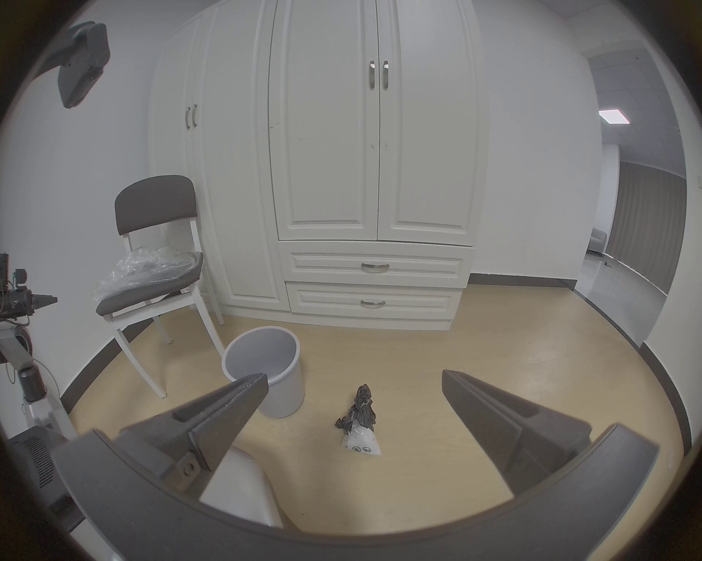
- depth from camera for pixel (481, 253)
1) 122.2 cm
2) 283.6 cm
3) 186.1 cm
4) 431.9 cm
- 1
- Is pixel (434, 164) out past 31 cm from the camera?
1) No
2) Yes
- 2
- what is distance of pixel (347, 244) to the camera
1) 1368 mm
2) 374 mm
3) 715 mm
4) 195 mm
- 3
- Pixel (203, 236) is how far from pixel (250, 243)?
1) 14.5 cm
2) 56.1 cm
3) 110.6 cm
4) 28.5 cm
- 4
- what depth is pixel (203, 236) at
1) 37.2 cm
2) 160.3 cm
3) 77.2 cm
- 3
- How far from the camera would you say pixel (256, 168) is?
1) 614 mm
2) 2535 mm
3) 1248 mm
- 1
